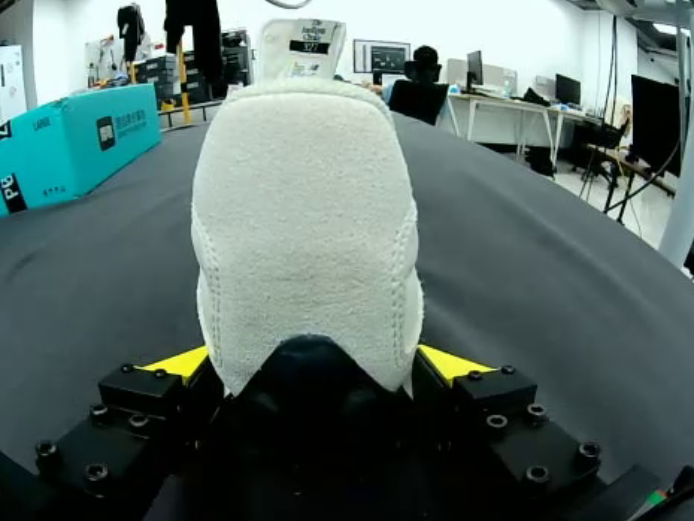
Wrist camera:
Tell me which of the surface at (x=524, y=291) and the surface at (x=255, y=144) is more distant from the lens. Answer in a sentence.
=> I think the surface at (x=524, y=291).
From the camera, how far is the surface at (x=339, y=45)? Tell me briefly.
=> About 177 millimeters.
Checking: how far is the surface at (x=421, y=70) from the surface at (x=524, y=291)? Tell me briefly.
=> Around 2224 millimeters, point to point.
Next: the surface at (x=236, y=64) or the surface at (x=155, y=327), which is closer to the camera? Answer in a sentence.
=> The closer one is the surface at (x=155, y=327).
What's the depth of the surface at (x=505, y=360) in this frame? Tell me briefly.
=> Close to 140 millimeters.
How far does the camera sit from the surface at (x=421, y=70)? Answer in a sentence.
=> I'd say 1900 millimeters.
